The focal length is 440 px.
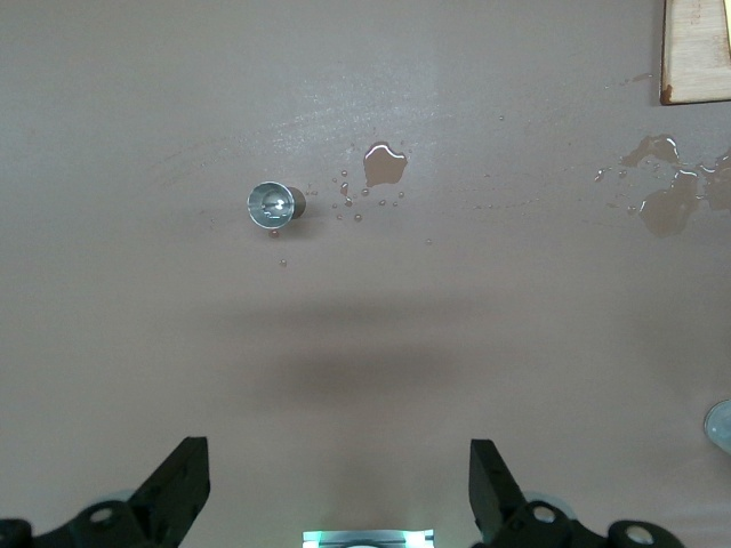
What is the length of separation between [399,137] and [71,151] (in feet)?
1.350

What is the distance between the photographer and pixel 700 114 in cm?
54.7

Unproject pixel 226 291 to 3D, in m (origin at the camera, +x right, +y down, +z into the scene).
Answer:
(-0.189, 0.017, 0.587)

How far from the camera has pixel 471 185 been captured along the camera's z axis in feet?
1.846

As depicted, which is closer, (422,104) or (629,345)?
(422,104)

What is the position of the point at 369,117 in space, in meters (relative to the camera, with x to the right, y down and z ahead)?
(0.000, -0.200, 0.546)

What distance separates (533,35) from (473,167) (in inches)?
6.62

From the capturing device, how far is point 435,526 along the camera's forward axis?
659mm

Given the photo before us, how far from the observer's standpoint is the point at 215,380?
611mm

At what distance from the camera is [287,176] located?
0.559 meters

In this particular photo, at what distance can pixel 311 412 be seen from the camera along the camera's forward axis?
0.622 meters

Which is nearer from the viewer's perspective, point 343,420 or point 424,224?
point 424,224

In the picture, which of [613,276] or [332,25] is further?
[613,276]

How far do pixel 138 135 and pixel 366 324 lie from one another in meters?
0.375

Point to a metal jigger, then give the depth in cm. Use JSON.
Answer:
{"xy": [273, 203], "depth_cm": 46.3}

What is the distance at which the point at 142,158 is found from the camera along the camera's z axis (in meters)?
0.553

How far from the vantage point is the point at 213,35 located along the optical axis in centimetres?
52.6

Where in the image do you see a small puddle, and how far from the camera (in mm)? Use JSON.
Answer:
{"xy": [386, 164], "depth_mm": 557}

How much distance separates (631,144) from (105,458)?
83.3 cm
